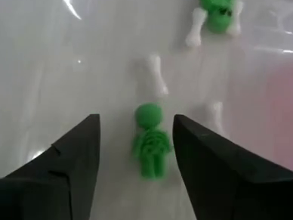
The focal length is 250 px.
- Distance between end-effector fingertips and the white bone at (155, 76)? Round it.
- roughly 0.03 m
